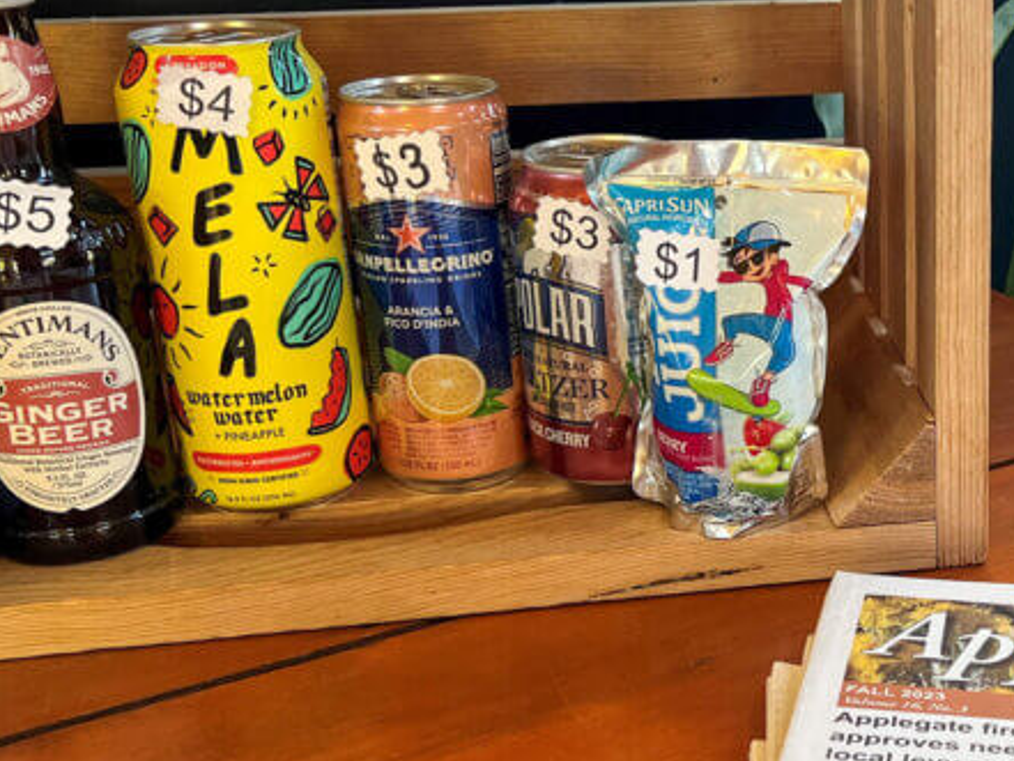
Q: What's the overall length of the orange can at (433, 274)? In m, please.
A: 0.144 m
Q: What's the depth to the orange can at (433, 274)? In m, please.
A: 0.818 m
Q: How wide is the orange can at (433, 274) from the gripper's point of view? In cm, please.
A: 5.2 cm
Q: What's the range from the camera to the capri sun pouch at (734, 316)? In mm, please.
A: 800 mm
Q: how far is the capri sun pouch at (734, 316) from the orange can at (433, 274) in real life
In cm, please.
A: 10.8 cm
